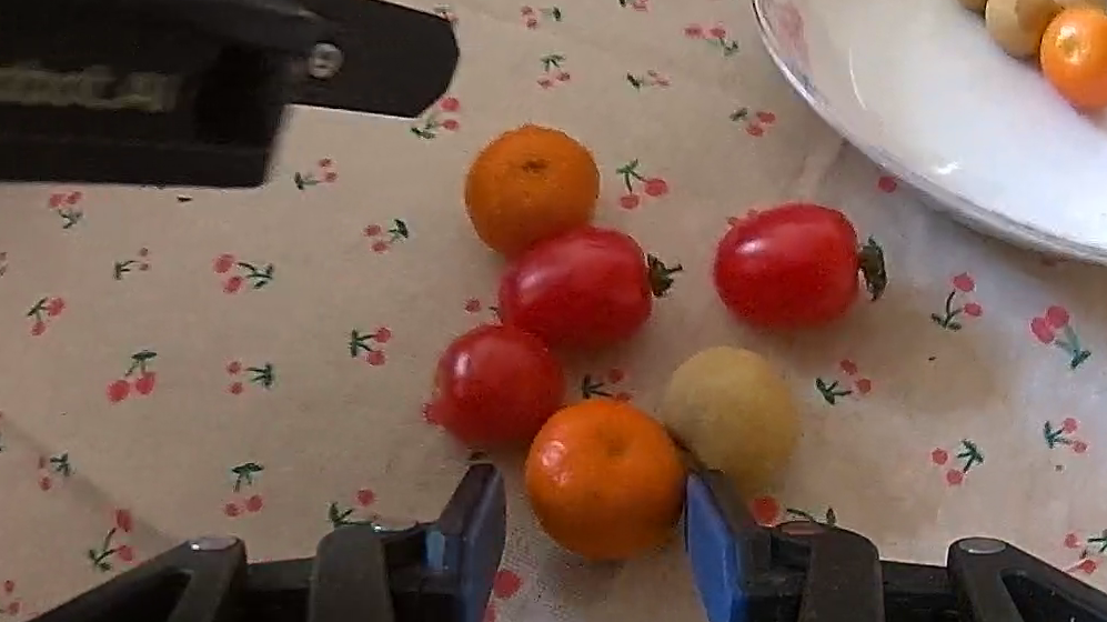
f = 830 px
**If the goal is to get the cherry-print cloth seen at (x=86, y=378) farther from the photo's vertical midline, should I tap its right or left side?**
right

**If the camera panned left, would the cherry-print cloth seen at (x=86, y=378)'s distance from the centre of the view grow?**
no

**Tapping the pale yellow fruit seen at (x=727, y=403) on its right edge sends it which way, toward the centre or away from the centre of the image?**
toward the centre

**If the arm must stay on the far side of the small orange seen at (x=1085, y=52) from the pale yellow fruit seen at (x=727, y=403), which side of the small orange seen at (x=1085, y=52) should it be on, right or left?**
right

